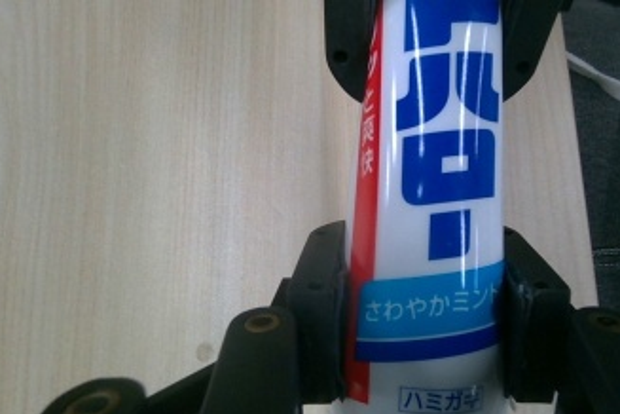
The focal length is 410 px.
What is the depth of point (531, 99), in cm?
17.5
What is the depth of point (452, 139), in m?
0.064
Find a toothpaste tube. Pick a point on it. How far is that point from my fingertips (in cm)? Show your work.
Where the fingertips would meet: pixel (406, 255), depth ≈ 11.4 cm
Toothpaste tube: pixel (423, 407), depth ≈ 6.6 cm
Ahead = object depth - fingertip depth = 6.6 - 11.4 = -4.8 cm
Right of the fingertips ≈ -0.1 cm
Down from the fingertips ≈ 2.1 cm
Straight-line distance = sqrt(ahead^2 + right^2 + down^2) = sqrt((-4.8)^2 + (-0.1)^2 + 2.1^2) = 5.2 cm
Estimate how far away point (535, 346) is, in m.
0.067
